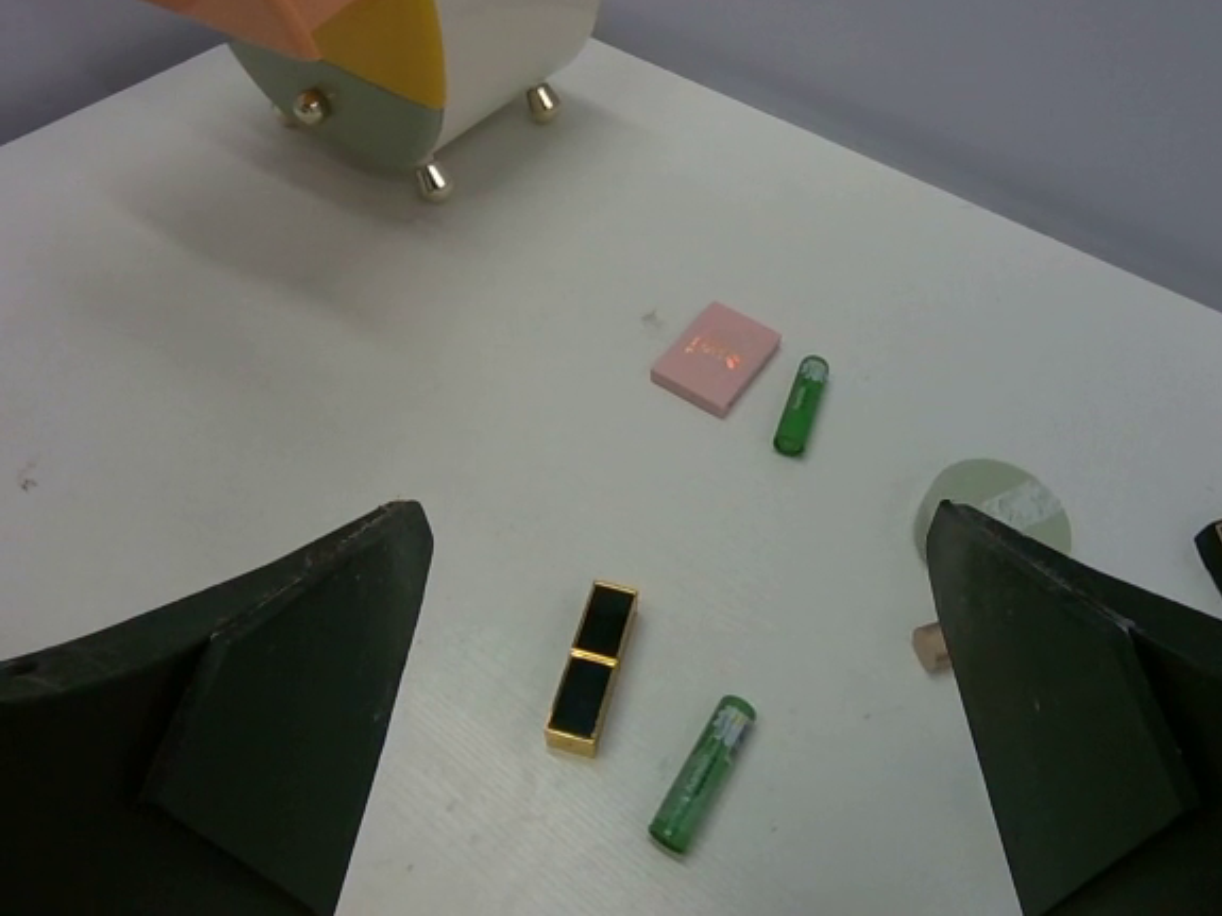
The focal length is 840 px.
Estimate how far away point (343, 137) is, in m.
0.582
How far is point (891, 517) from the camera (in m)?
0.460
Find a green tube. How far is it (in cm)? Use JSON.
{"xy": [696, 787], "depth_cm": 35.1}
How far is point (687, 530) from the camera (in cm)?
44.6
